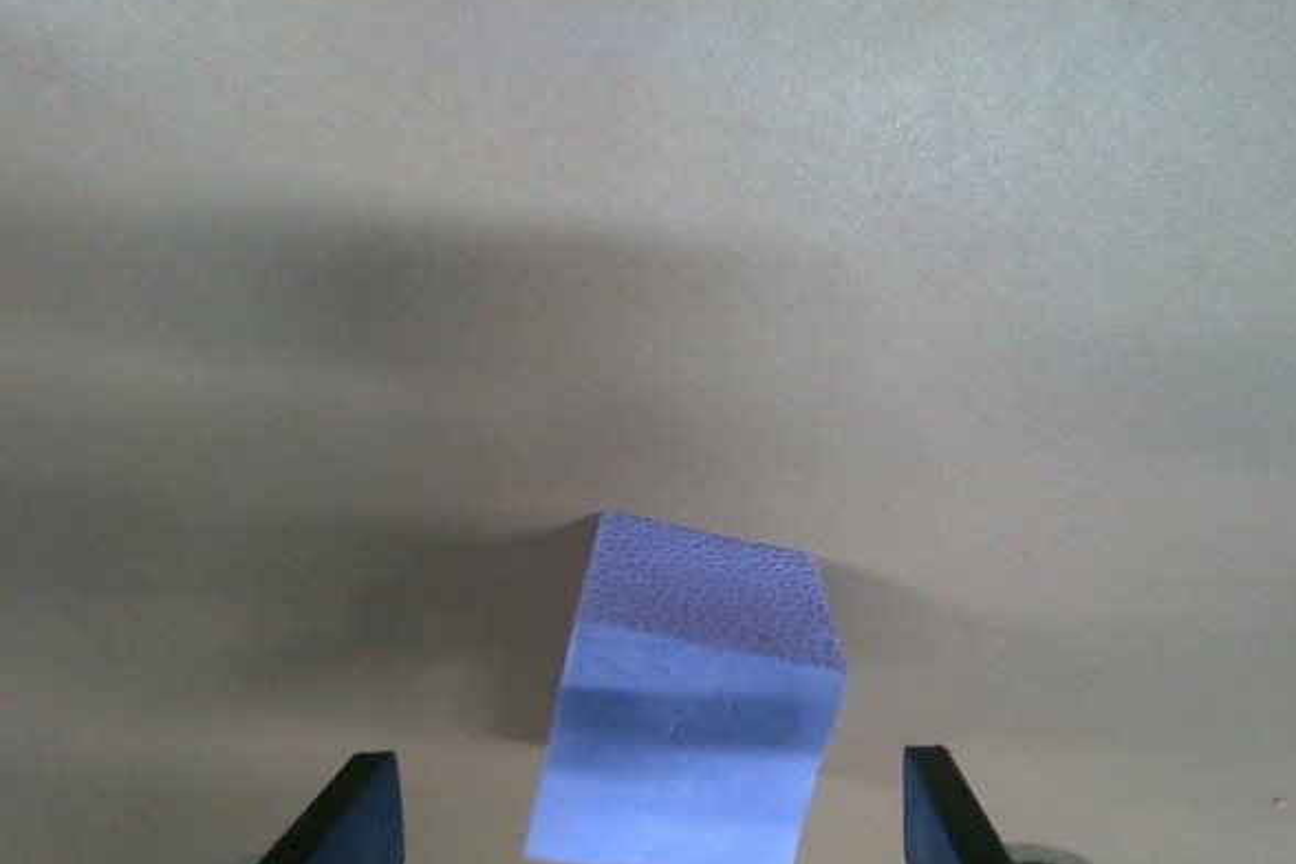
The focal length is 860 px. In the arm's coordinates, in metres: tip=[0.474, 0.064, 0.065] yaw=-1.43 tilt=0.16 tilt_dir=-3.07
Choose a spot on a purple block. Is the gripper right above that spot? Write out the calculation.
Purple block: pixel (695, 699)
Spot straight below the gripper: (658, 720)
Error right in the image ≈ 0.008 m
Error up in the image ≈ 0.005 m
Image right, in the arm's axes = (cos(yaw), sin(yaw)) = (cos(-1.43), sin(-1.43)) = (0.140, -0.990)
Image up, in the arm's axes = (-sin(yaw), cos(yaw)) = (0.990, 0.140)
Move = error right × image right + error up × image up = 0.008 × (0.140, -0.990) + 0.005 × (0.990, 0.140) = (0.006, -0.007) m
Target = tip + move = (0.474, 0.064) + (0.006, -0.007) = (0.480, 0.057) m
Length of the move = √(0.006² + (-0.007)²) = 0.009 m
Lined up (within 0.02 m)? 0.009 < 0.02, so yes
